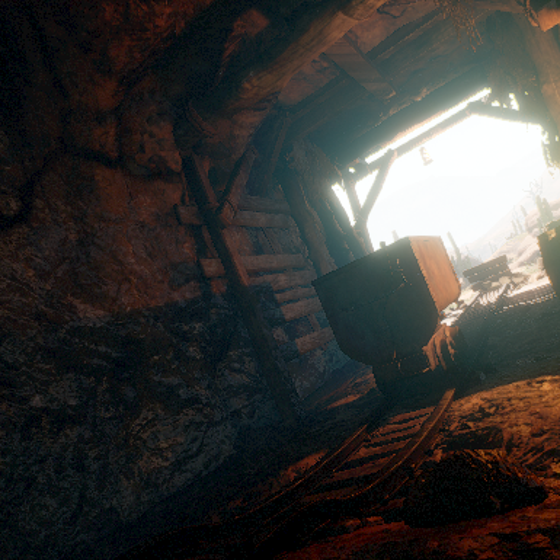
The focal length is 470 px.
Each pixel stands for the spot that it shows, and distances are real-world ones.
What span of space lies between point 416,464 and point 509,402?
34.8 inches

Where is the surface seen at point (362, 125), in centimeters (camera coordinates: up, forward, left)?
(292, 922, -163)

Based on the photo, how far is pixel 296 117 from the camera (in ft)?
25.0

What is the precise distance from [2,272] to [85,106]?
1862mm

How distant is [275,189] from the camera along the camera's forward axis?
886 cm

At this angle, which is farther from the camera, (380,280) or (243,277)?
(243,277)

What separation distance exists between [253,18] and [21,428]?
486 centimetres

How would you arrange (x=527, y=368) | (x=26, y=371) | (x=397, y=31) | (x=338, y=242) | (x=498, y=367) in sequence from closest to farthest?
(x=527, y=368)
(x=26, y=371)
(x=498, y=367)
(x=397, y=31)
(x=338, y=242)

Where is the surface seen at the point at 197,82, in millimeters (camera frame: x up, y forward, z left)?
(2258, 5746, 938)

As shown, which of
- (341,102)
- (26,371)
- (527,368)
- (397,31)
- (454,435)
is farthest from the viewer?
(341,102)

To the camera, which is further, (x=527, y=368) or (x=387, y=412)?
(x=387, y=412)

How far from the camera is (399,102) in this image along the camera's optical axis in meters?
8.91

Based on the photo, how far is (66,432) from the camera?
4.15 metres

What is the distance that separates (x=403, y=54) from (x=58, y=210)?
517 cm

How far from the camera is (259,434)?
5.94 metres

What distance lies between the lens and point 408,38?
664 cm

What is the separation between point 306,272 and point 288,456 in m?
4.41

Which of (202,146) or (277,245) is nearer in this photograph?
(202,146)

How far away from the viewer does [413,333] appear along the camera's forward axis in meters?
4.02

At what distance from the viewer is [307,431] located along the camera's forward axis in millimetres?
4781

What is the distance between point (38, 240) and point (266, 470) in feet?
10.0

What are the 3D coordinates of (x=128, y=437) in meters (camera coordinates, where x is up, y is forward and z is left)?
(-1.64, 4.79, 1.56)

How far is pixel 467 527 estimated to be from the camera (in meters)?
1.14
